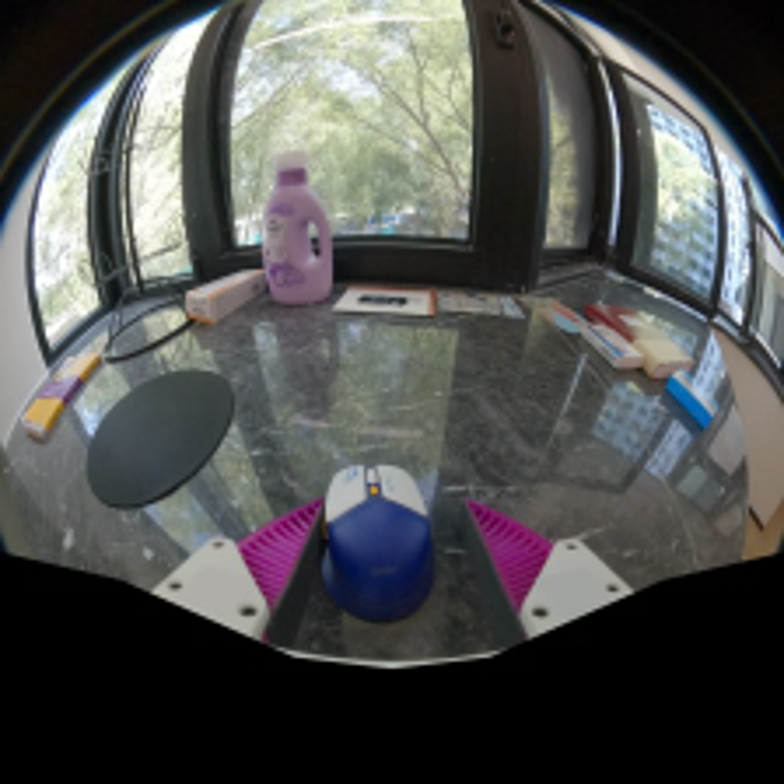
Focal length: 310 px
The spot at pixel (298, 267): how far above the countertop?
Approx. 7 cm.

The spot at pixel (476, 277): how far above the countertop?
Approx. 3 cm.

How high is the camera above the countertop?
Approx. 19 cm.

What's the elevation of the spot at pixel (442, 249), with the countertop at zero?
Approx. 8 cm.

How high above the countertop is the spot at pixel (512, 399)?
Approx. 0 cm.

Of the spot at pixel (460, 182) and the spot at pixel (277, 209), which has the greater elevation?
The spot at pixel (460, 182).

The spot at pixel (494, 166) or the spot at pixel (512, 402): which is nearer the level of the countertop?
The spot at pixel (512, 402).

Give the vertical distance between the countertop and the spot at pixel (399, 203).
Approx. 16 cm.

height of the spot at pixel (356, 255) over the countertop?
Approx. 6 cm.

